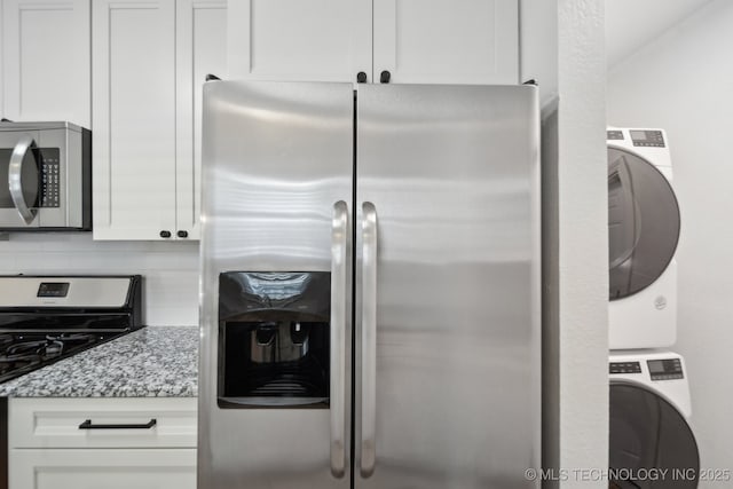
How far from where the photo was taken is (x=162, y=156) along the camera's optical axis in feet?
5.60

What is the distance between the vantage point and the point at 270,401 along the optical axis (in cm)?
107

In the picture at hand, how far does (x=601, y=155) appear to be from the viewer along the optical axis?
1070 millimetres

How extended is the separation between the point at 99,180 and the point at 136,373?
0.91 meters

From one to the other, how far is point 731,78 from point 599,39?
4.32 ft

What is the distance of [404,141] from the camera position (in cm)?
108

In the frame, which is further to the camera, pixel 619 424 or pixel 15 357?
pixel 619 424

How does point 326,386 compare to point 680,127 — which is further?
point 680,127

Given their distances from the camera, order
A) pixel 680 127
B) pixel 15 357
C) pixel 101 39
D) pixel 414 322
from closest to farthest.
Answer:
pixel 414 322
pixel 15 357
pixel 101 39
pixel 680 127

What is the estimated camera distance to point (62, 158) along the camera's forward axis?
1.64m

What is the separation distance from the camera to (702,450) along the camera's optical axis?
2008 millimetres

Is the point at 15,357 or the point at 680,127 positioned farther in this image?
the point at 680,127

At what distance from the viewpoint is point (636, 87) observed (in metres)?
2.37

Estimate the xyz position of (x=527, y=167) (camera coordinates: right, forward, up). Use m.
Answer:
(0.43, 1.07, 0.21)

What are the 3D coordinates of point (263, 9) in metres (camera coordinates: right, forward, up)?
(-0.32, 1.26, 0.74)

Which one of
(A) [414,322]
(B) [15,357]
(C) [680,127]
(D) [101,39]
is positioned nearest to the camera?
(A) [414,322]

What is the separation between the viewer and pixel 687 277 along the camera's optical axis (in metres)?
2.09

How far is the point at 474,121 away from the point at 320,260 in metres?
0.56

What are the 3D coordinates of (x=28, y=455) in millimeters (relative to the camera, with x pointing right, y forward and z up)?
(-1016, 1195, -633)

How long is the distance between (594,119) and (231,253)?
1.04 metres

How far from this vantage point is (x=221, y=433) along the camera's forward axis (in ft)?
3.46

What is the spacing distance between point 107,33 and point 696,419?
11.0 feet

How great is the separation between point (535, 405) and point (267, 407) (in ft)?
2.33
